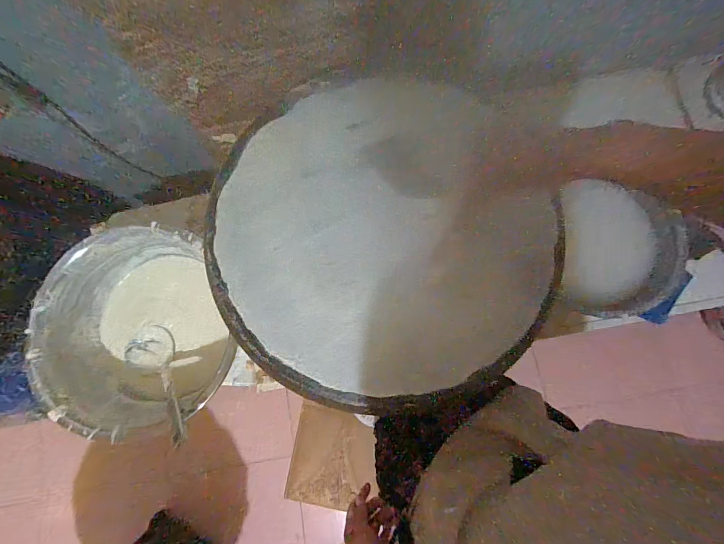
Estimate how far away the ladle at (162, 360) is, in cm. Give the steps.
Edge pixels: (159, 324), (173, 446)
True size: about 25.5 cm
Apparent size = sqrt((173 - 159)^2 + (446 - 324)^2) = 123 px
Focal length: about 320 px
Depth = focal length * true size / apparent size = 320 * 25.5 / 123 = 66.3 cm
